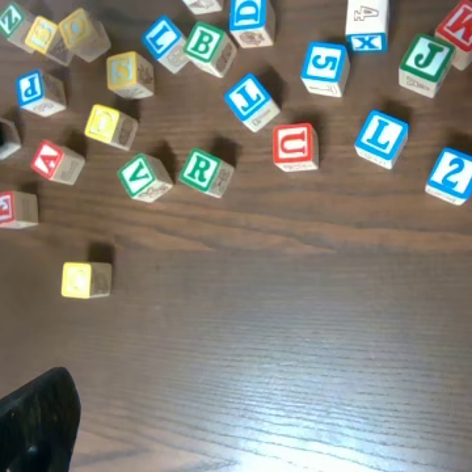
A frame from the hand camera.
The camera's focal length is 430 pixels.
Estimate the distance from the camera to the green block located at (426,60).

304 mm.

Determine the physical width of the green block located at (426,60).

31 mm.

